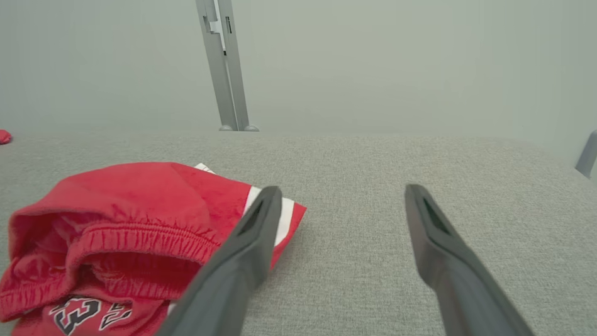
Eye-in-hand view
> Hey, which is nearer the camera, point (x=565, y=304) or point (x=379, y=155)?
point (x=565, y=304)
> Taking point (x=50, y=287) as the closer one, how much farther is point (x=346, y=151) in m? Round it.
roughly 0.19 m
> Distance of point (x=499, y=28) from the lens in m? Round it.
roughly 0.66 m
